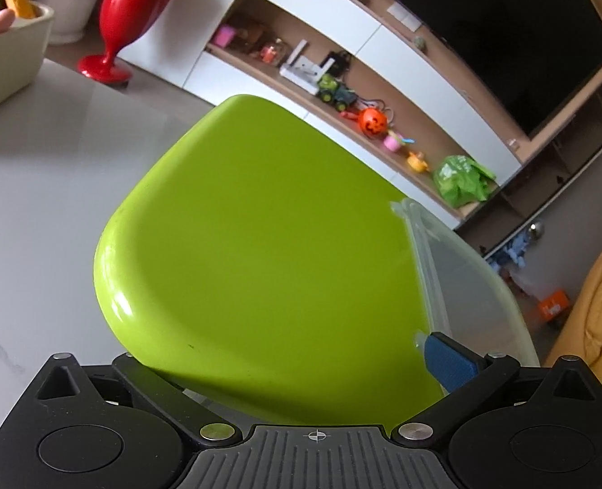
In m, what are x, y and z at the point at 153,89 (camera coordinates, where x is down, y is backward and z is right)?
(-0.687, -1.280, -0.656)

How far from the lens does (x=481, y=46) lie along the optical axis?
4.265ft

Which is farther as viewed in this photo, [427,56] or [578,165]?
[578,165]

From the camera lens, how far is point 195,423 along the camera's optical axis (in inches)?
2.50

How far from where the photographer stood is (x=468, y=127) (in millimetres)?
1529

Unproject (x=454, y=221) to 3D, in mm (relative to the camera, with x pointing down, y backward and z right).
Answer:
(-140, -1889, 921)

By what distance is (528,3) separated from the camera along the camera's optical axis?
1.079 metres

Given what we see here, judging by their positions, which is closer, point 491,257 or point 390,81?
point 390,81

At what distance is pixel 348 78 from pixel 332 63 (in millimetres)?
126

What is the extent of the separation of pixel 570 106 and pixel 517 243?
3.730ft

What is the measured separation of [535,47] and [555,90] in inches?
12.03

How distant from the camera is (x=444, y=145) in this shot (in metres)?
1.808

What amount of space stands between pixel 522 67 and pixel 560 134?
2.125 feet

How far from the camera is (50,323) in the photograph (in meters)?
0.188

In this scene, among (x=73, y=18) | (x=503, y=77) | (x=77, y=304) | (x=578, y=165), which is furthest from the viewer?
(x=578, y=165)

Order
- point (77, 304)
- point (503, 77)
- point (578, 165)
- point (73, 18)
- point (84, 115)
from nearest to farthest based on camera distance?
point (77, 304), point (84, 115), point (73, 18), point (503, 77), point (578, 165)

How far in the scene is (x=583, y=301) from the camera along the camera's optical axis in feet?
2.680

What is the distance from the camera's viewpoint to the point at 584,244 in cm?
231.3

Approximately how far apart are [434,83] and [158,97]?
4.121 ft

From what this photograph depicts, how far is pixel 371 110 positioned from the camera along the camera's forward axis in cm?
161.7

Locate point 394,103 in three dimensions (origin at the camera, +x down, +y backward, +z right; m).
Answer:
(-0.783, -1.705, 0.511)

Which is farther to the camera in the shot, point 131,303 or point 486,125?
point 486,125

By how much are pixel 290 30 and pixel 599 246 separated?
3282mm
